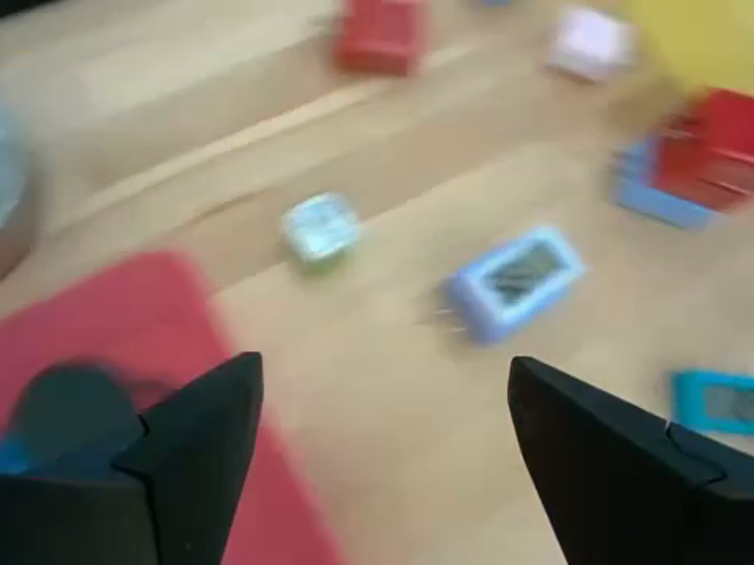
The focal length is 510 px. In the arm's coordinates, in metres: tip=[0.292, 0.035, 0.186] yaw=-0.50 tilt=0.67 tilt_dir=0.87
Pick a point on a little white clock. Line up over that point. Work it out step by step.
Little white clock: at (517, 281)
Where the gripper would land: (303, 422)
Offset right in the picture ≈ 0.117 m
Offset up in the picture ≈ 0.075 m
Picture right, in the arm's axes = (cos(yaw), sin(yaw)) = (cos(-0.50), sin(-0.50)) = (0.878, -0.479)
Picture up, in the arm's axes = (-sin(yaw), cos(yaw)) = (0.479, 0.878)
Move = offset right × picture right + offset up × picture up = 0.117 × (0.878, -0.479) + 0.075 × (0.479, 0.878) = (0.139, 0.010) m
Target = tip + move = (0.292, 0.035) + (0.139, 0.010) = (0.431, 0.045) m
Length of the move = √(0.139² + 0.010²) = 0.139 m
Already lined up (within 0.02 m)? 0.139 ≥ 0.02, so no
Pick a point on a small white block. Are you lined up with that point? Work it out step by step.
Small white block: at (322, 231)
Where the gripper would land: (303, 422)
Offset right in the picture ≈ 0.006 m
Offset up in the picture ≈ 0.101 m
Picture right, in the arm's axes = (cos(yaw), sin(yaw)) = (cos(-0.50), sin(-0.50)) = (0.878, -0.479)
Picture up, in the arm's axes = (-sin(yaw), cos(yaw)) = (0.479, 0.878)
Move = offset right × picture right + offset up × picture up = 0.006 × (0.878, -0.479) + 0.101 × (0.479, 0.878) = (0.054, 0.086) m
Target = tip + move = (0.292, 0.035) + (0.054, 0.086) = (0.346, 0.121) m
Length of the move = √(0.054² + 0.086²) = 0.102 m
Lined up (within 0.02 m)? 0.102 ≥ 0.02, so no
